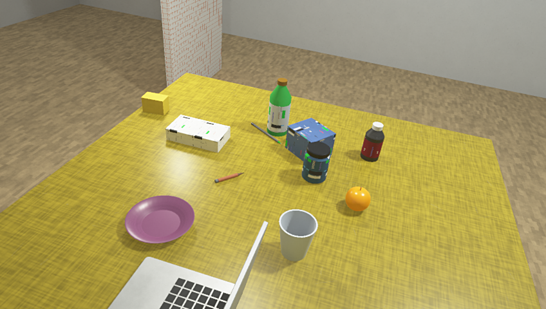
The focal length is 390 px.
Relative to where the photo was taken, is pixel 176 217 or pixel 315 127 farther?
pixel 315 127

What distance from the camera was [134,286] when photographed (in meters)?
0.743

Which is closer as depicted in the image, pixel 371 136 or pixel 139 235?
pixel 139 235

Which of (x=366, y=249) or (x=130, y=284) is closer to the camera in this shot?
(x=130, y=284)

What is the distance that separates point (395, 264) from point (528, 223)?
63.83 inches

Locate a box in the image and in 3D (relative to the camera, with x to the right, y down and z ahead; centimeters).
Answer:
(198,133), at (-22.0, -6.2, 114.8)

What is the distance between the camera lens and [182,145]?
116.2 cm

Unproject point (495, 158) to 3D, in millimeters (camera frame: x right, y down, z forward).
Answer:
(718, 11, 1254)

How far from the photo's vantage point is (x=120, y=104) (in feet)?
8.904

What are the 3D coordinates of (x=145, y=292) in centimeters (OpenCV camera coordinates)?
(-24.1, 26.1, 73.5)

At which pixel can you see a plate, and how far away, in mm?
(160, 219), 903 mm

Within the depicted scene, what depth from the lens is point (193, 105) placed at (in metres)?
1.367

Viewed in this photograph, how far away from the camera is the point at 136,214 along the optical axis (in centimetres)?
89.7

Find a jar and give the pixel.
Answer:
(316,162)

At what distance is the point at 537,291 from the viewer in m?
1.698

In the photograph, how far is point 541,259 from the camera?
1860 mm

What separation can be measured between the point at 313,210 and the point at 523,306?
1.576 ft

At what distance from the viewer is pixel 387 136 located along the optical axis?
4.293 ft

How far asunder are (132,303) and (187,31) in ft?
7.338

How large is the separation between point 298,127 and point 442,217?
1.505 ft
